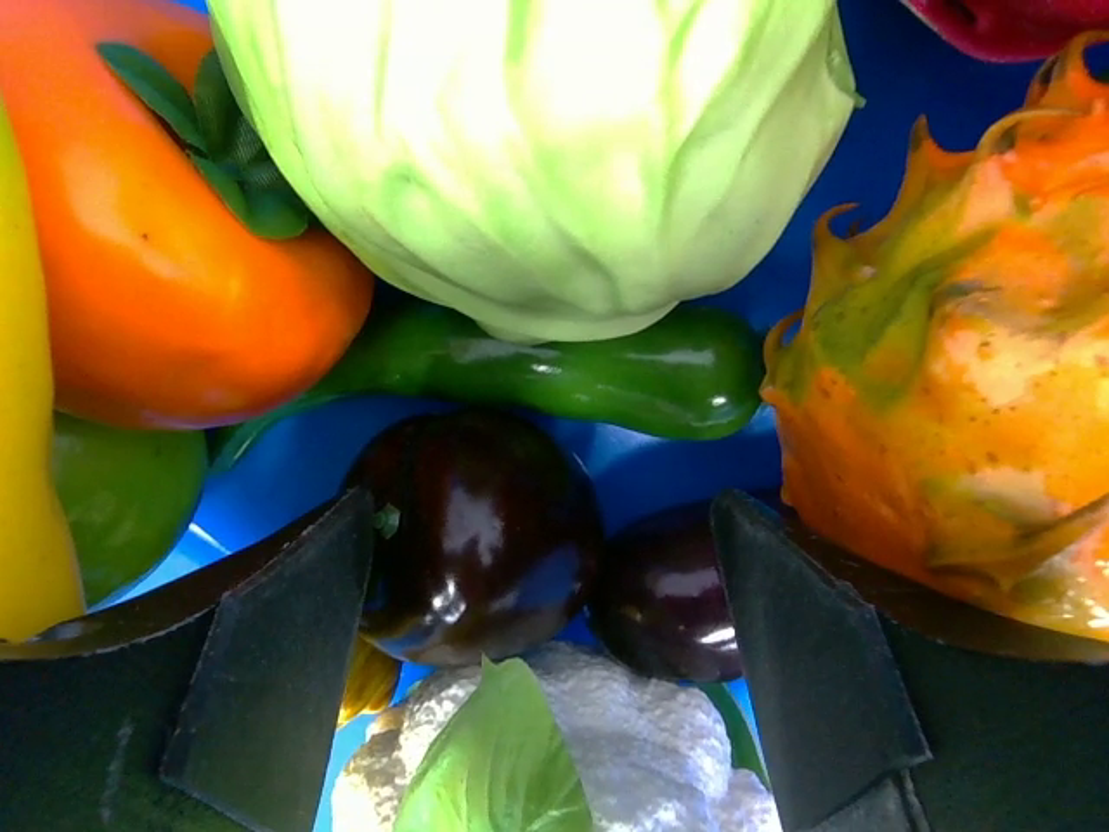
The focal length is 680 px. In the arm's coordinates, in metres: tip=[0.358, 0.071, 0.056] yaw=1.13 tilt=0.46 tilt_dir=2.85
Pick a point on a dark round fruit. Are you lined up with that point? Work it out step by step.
Dark round fruit: at (482, 571)
Where the gripper would land: (548, 508)
Error right in the picture ≈ -0.013 m
Error up in the picture ≈ -0.010 m
Picture right, in the arm's axes = (cos(yaw), sin(yaw)) = (cos(1.13), sin(1.13)) = (0.427, 0.904)
Picture up, in the arm's axes = (-sin(yaw), cos(yaw)) = (-0.904, 0.427)
Move = error right × picture right + error up × picture up = -0.013 × (0.427, 0.904) + (-0.010) × (-0.904, 0.427) = (0.003, -0.016) m
New position = tip + move = (0.358, 0.071) + (0.003, -0.016) = (0.361, 0.055) m
Length of the move = √(0.003² + (-0.016)²) = 0.016 m
Lined up (within 0.02 m)? 0.016 < 0.02, so yes
